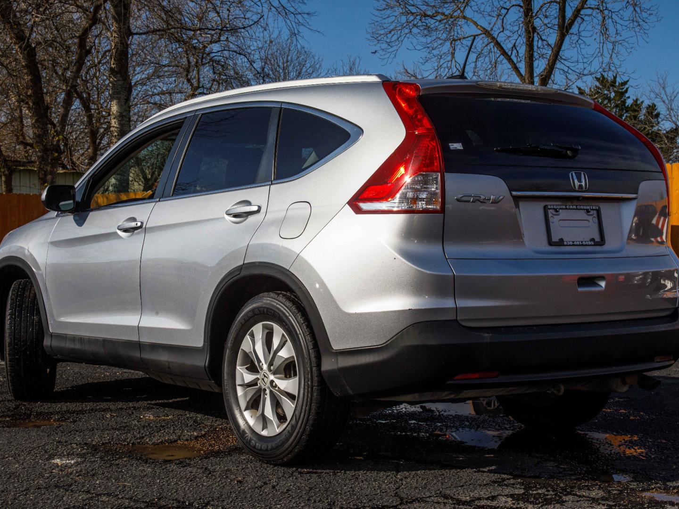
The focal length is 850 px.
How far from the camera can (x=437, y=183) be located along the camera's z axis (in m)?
3.49

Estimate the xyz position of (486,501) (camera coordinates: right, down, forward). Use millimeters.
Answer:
(598, 1005, 3460)

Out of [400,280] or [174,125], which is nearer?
[400,280]

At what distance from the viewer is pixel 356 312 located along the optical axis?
348cm

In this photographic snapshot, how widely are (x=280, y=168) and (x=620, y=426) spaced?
259 cm

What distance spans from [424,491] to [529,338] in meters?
0.79

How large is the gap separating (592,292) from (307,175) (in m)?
1.36

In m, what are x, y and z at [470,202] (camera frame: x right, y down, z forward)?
(0.54, -0.21, 3.51)

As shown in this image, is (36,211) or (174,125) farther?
(36,211)

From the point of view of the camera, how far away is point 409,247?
342 cm

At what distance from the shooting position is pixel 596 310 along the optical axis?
3.67m

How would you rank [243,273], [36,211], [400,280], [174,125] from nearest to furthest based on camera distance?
1. [400,280]
2. [243,273]
3. [174,125]
4. [36,211]

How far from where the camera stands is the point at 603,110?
433 cm

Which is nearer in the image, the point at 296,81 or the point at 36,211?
the point at 296,81

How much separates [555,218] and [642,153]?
0.77 metres

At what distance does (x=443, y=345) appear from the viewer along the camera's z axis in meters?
3.35

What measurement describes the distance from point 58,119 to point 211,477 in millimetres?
23594

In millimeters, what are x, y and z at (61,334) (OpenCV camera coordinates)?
(-1779, 511, 5397)

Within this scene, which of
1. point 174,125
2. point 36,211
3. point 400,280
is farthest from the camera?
point 36,211

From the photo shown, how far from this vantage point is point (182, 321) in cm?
440

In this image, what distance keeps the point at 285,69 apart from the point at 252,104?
3425 centimetres

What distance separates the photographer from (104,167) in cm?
545

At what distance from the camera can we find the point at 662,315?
3.94 m
